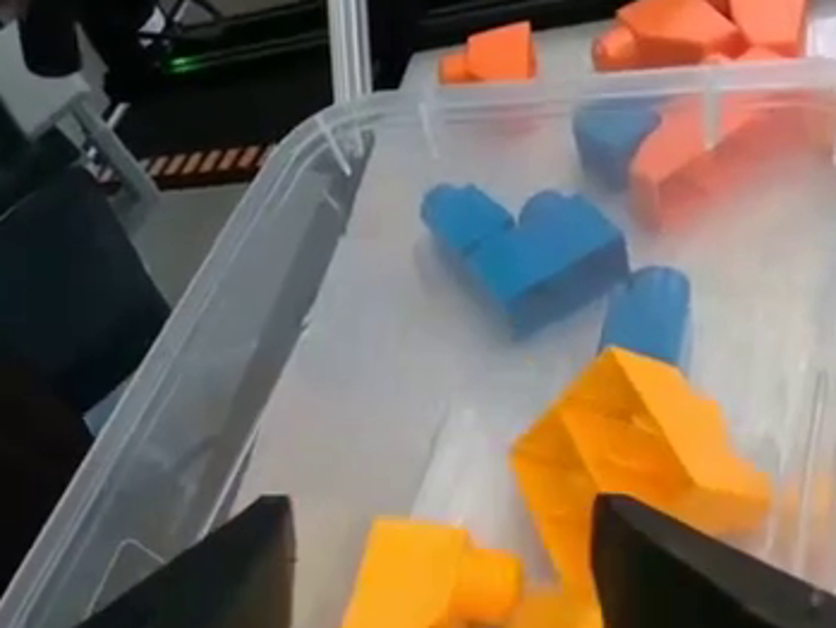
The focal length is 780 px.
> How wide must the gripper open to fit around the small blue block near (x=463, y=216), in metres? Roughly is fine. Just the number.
0.03
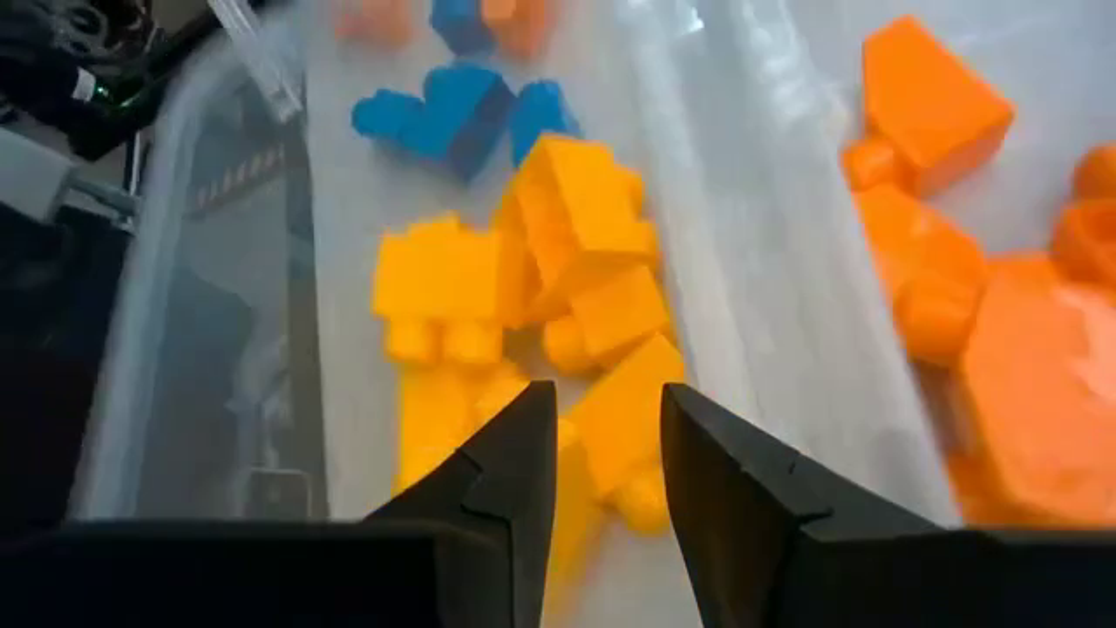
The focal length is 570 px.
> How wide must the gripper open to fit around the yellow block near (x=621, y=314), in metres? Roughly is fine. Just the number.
0.04
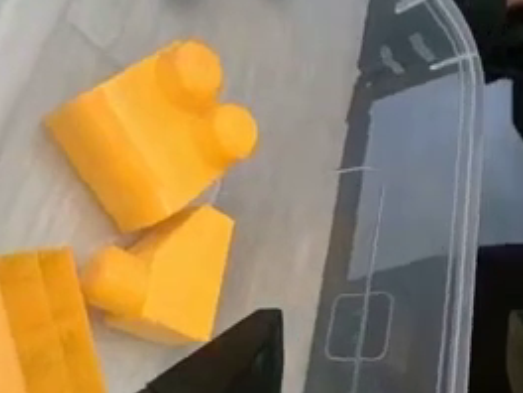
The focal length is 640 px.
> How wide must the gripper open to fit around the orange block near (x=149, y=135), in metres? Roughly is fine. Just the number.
0.07
